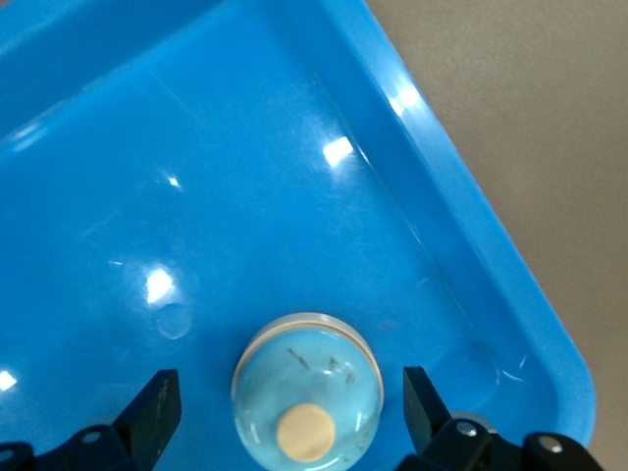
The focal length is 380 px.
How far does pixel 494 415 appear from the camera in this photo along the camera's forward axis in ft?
0.542

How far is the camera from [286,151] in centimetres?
17.3

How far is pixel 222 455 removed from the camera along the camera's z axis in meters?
0.177

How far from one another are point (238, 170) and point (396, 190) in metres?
0.072

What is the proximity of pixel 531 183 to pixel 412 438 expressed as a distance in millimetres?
125

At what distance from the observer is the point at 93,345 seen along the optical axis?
0.175 metres

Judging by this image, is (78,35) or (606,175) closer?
(78,35)

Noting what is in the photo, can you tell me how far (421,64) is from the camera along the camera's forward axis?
17.5cm

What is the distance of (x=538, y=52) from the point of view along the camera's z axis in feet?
0.575

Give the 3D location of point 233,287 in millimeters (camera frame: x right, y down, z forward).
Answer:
(-38, 23, 175)

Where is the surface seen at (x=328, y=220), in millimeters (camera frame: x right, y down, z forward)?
(6, -8, 174)

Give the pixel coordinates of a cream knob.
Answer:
(306, 434)

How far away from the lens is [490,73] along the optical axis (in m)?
0.175

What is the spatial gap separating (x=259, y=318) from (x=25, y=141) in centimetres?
13.4

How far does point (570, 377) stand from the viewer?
147mm

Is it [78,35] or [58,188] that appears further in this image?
[58,188]

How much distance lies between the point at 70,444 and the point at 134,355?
0.076m
